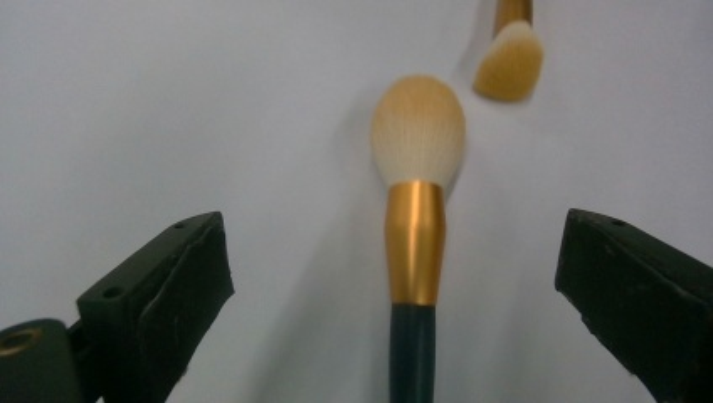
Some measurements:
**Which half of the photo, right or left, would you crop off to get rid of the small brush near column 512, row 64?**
right

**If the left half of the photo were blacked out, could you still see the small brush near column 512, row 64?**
yes

